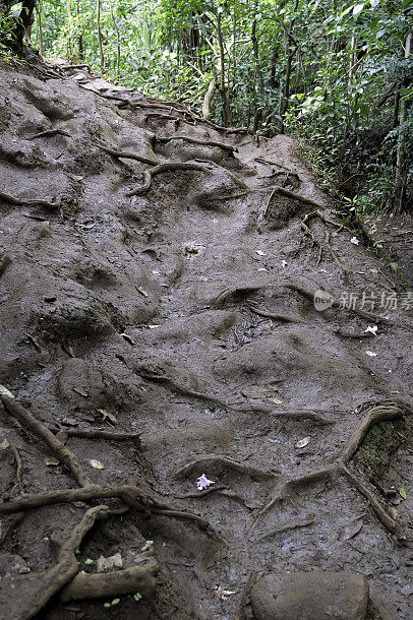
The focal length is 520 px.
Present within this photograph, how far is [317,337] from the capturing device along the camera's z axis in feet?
16.3

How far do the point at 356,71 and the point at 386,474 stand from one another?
24.1 feet

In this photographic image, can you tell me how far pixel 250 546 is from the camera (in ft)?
9.59

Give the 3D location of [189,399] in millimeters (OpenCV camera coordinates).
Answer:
(-127, 679, 3974)

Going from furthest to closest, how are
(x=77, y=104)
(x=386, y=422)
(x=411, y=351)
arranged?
(x=77, y=104) > (x=411, y=351) > (x=386, y=422)

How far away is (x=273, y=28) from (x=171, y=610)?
10262 mm

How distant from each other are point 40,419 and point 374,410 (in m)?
2.39

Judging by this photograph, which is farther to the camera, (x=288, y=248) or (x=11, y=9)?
(x=11, y=9)

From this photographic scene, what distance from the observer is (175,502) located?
3.01 m

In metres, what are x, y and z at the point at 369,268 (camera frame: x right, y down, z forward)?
(1.86, -0.47, 6.00)

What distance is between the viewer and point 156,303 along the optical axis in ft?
17.3

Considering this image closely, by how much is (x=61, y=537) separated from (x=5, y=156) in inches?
191

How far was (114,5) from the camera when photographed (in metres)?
15.5

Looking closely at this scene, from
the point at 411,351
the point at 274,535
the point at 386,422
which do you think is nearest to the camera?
the point at 274,535

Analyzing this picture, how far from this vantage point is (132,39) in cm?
1497

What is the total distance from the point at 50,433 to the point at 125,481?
19.5 inches

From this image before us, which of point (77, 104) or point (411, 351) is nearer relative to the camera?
point (411, 351)

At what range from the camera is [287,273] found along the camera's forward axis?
19.6 ft

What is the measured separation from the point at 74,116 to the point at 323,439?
567 cm

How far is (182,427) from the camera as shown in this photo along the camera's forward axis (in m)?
3.61

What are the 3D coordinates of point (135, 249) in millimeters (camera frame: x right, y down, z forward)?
(-803, -688, 5943)

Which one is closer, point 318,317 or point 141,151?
point 318,317

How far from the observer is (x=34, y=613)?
6.23ft
